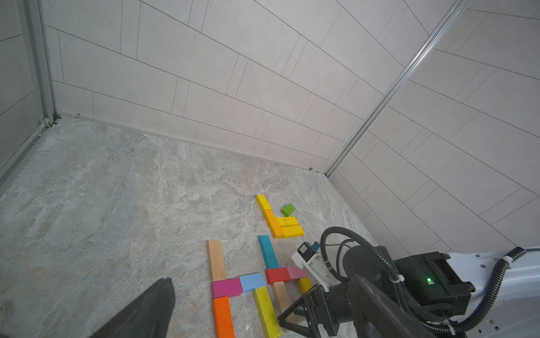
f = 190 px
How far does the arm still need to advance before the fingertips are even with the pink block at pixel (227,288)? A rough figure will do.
7in
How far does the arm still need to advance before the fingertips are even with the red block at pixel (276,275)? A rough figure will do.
9in
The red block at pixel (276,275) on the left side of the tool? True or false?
False
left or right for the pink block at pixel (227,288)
Left
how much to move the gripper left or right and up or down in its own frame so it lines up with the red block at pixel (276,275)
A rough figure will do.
1in to the right and 12in down
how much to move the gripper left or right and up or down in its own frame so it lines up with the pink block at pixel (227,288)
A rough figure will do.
3in to the left and 10in down
